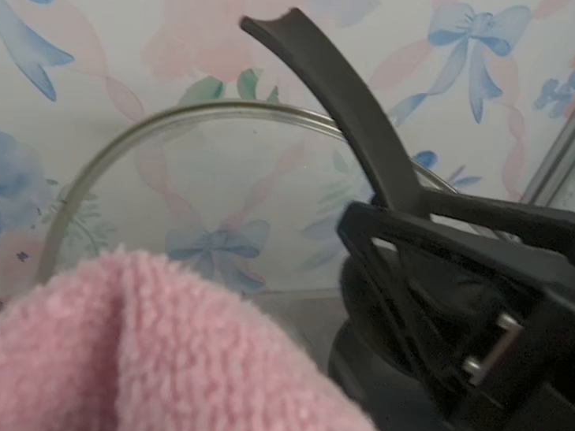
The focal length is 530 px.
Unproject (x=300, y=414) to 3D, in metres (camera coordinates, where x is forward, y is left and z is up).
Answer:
(0.064, -0.001, -0.021)

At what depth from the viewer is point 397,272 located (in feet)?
0.692

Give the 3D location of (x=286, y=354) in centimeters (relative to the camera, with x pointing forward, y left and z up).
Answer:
(6.9, 0.1, -1.6)

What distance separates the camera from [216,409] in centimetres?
6.2

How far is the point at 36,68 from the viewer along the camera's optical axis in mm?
475

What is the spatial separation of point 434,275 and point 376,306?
28 millimetres

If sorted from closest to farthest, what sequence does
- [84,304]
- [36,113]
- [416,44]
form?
[84,304] < [36,113] < [416,44]

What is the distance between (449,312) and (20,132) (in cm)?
46.1

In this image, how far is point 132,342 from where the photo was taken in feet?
0.219

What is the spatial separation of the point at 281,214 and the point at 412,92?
22.7cm

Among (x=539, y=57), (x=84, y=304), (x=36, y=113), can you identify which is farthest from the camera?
(x=539, y=57)

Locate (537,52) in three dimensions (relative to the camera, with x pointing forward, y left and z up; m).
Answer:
(0.732, -0.332, 0.208)

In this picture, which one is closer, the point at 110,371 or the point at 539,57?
the point at 110,371

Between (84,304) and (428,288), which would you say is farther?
(428,288)

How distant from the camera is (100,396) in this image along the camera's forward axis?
0.073 m

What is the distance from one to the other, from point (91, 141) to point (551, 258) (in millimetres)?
472

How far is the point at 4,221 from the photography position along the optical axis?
558mm

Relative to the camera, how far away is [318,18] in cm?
57.3

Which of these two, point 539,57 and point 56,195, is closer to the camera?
point 56,195

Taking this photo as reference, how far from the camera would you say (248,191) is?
0.678 metres

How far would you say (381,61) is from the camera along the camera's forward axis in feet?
2.106

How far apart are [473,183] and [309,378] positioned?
32.68 inches

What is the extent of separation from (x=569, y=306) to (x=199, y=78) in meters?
0.456
